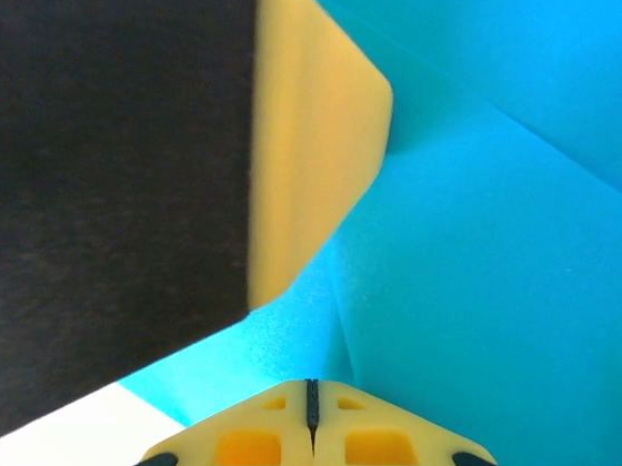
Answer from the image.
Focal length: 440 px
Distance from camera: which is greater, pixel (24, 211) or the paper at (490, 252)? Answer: The paper at (490, 252) is more distant.
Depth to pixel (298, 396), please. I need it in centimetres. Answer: Approximately 8 centimetres.
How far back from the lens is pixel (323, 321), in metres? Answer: I'd say 0.10 metres.
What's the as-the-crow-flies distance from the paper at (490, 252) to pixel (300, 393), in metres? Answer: Approximately 0.04 metres.
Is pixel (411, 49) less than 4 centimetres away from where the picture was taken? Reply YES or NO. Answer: NO
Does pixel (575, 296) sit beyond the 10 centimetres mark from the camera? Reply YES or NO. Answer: NO
